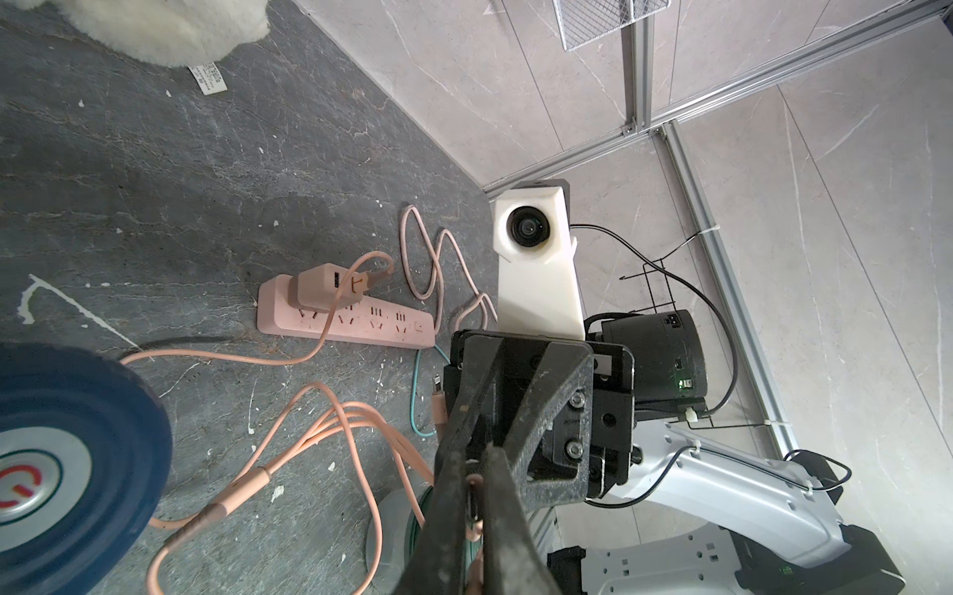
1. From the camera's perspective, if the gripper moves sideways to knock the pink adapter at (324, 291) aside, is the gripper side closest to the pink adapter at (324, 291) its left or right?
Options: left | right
left
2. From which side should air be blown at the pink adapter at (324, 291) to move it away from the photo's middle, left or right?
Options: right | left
right
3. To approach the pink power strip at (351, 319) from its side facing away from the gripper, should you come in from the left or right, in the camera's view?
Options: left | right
left
